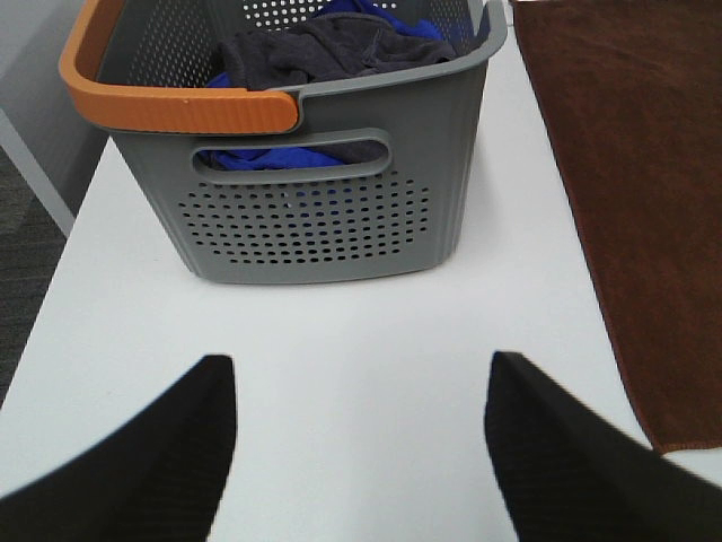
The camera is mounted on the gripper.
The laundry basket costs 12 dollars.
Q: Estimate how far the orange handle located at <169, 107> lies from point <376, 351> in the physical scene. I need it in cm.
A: Approximately 21.8 centimetres
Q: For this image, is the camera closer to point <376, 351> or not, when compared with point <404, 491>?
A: No
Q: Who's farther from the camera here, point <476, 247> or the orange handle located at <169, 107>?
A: Point <476, 247>
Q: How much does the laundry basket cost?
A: 12 dollars
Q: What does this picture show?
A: It shows a grey plastic basket with an orange section on its rim, holding dark grey and blue cloth, on a white surface.
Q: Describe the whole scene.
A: A grey perforated laundry basket with dark grey and blue fabric inside stands on a white surface, with a brown cloth or mat lying to its right. Two dark, blurry gripper fingers reach in from the bottom of the view, and there is a grey area at the left edge.
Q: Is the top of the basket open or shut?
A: Open
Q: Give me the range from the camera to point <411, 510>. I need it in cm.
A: Approximately 33.8 centimetres
